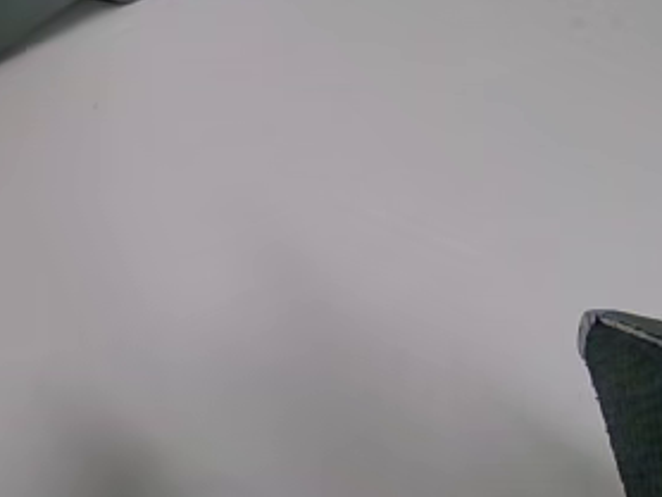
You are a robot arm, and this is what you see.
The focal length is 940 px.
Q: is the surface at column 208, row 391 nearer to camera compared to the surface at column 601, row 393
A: no
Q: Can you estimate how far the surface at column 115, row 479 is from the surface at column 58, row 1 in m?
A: 0.138m
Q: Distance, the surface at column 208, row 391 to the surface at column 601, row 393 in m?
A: 0.065m
